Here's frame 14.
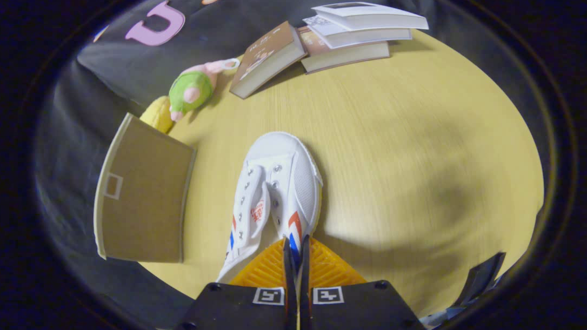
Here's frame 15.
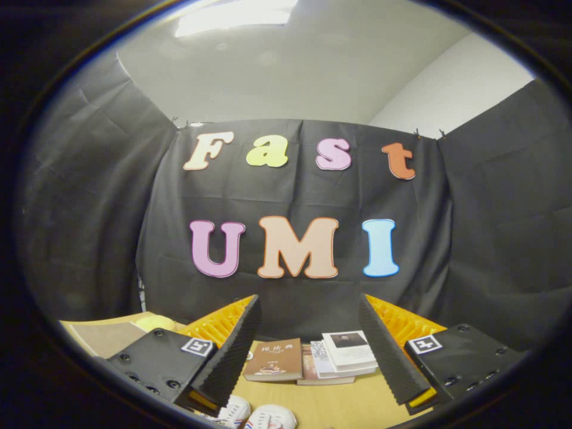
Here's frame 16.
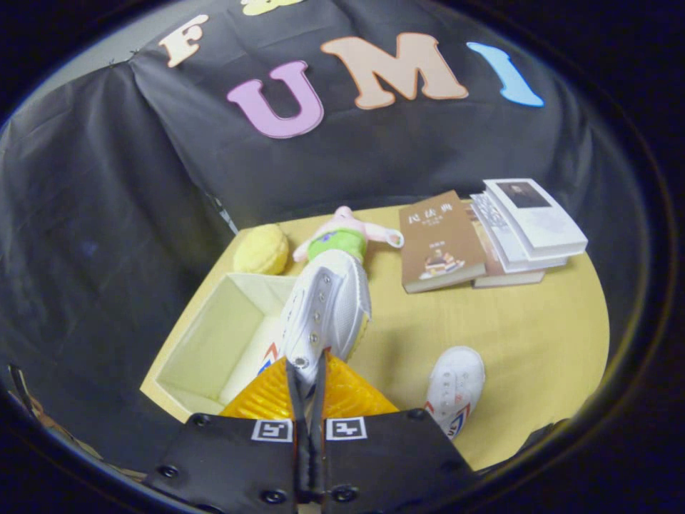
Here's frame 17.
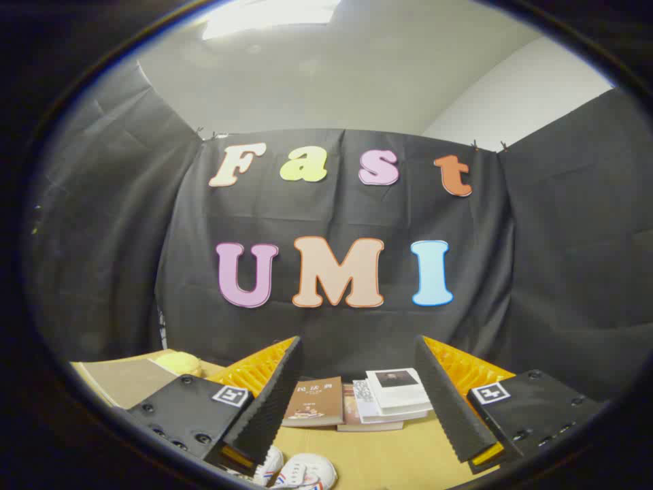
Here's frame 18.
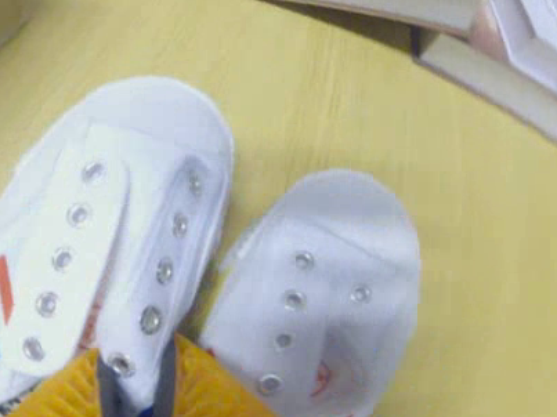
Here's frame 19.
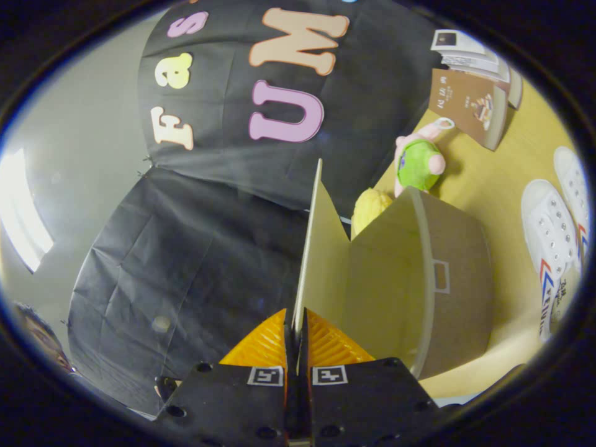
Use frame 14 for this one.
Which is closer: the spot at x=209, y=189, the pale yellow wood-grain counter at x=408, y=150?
The pale yellow wood-grain counter at x=408, y=150
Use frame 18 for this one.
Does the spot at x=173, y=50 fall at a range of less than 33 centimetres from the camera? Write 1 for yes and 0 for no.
1
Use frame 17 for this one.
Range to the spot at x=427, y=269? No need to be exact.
85 centimetres
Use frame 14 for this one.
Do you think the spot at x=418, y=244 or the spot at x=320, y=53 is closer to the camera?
The spot at x=418, y=244
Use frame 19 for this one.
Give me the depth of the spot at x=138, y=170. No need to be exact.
116 centimetres
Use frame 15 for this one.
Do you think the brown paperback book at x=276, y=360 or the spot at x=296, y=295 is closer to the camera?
The brown paperback book at x=276, y=360
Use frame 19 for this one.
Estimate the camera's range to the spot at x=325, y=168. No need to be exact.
90 centimetres
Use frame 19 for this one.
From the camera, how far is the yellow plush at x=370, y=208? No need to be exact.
58 centimetres
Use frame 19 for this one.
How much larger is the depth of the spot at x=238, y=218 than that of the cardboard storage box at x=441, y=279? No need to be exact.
86 centimetres
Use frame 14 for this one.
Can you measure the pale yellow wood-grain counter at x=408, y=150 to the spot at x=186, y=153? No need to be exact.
37 centimetres
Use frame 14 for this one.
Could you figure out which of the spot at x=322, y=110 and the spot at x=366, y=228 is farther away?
The spot at x=322, y=110
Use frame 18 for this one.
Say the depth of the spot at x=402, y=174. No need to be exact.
27 centimetres
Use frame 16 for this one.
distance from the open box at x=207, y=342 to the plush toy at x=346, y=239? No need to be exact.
36 centimetres
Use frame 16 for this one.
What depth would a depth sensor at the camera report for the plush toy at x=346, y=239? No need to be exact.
49 centimetres
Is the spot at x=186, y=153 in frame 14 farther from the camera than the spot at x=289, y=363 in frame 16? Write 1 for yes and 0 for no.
1
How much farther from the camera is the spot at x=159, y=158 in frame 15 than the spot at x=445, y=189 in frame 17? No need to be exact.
16 centimetres
